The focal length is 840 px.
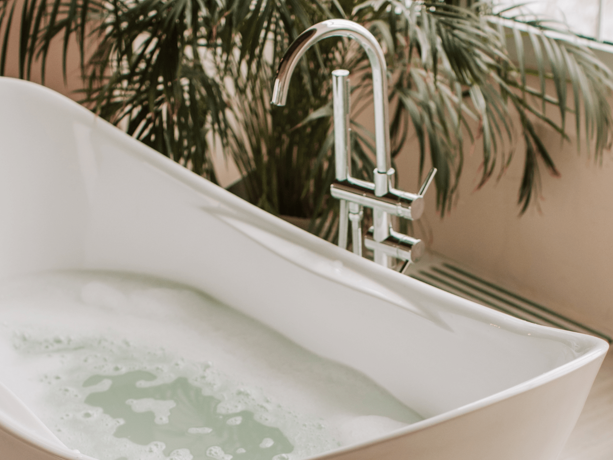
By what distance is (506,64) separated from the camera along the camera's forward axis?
7.23 feet

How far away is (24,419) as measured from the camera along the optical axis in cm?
131

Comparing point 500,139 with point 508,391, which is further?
point 500,139

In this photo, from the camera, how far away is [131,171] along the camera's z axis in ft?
6.96

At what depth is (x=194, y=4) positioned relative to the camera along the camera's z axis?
1939mm

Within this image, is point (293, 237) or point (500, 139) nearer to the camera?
point (293, 237)

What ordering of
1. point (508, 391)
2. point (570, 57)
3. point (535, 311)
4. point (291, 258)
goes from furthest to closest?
point (535, 311) → point (570, 57) → point (291, 258) → point (508, 391)

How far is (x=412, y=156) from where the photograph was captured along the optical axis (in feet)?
9.12

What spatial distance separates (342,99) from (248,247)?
50cm

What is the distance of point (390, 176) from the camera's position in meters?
1.54

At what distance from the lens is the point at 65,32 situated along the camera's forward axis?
6.30 ft

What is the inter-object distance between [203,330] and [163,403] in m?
0.27

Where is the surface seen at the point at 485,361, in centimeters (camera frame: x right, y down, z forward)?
(31, 22, 145)

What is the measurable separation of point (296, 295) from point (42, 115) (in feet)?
2.97

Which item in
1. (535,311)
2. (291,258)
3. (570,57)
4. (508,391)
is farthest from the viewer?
(535,311)

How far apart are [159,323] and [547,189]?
1168mm

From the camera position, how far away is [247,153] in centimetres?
226

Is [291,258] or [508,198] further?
[508,198]

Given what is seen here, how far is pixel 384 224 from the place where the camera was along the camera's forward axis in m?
1.59

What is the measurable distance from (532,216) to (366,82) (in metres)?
0.64

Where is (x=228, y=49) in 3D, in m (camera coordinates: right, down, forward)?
(-0.17, -0.40, 1.86)

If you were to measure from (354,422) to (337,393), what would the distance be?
11cm

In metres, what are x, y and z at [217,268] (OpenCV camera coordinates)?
(-0.21, 0.09, 1.99)
